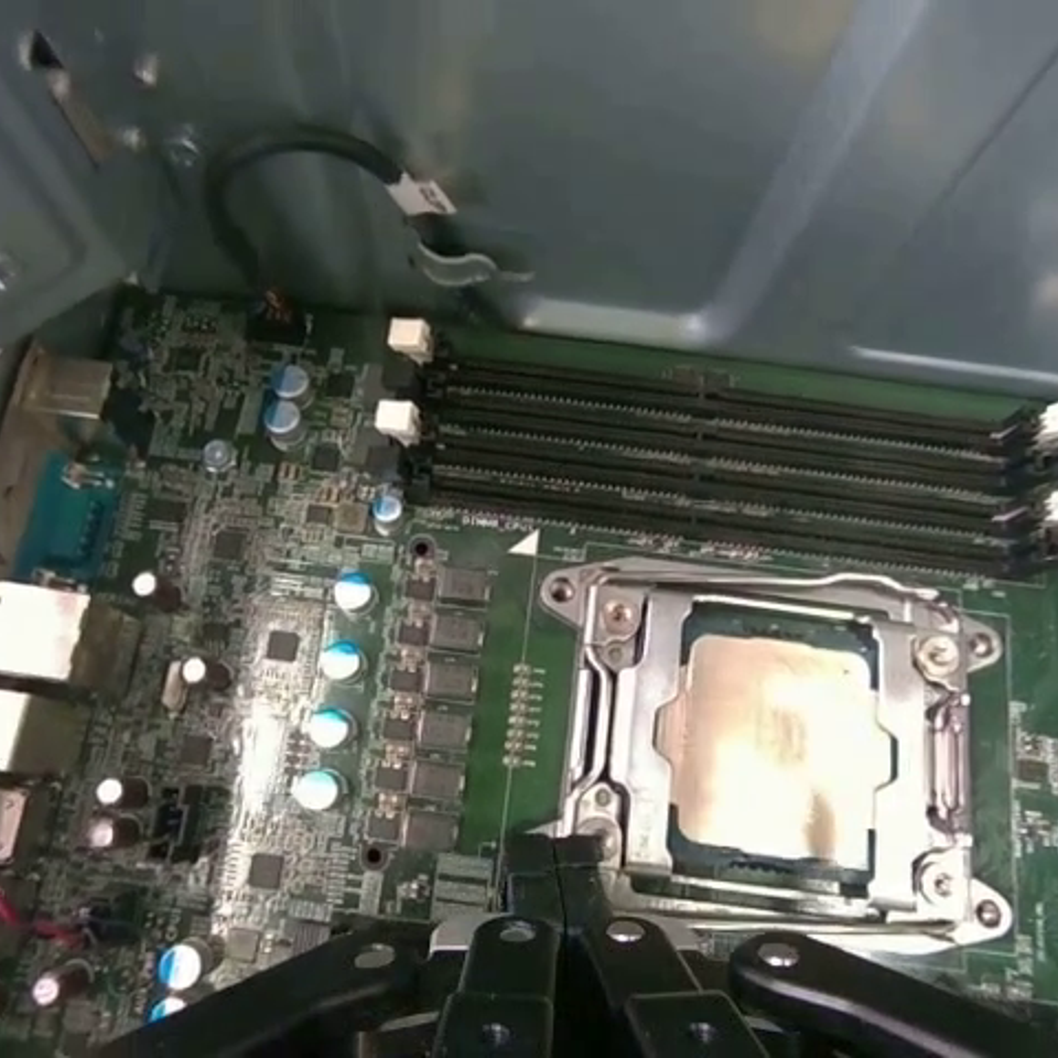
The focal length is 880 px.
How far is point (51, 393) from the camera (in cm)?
17.8
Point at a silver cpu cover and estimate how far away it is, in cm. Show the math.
Pixel: (801, 759)
Edge pixels: (572, 742), (968, 769)
Apparent size = √((968 - 572)² + (769 - 742)²) = 397 px
Physical size ≈ 8.2 cm
Depth = focal length · physical size / apparent size = 880 · 8.2 / 397 = 18.2 cm
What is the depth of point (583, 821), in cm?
17.7
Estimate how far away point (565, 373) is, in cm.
20.7
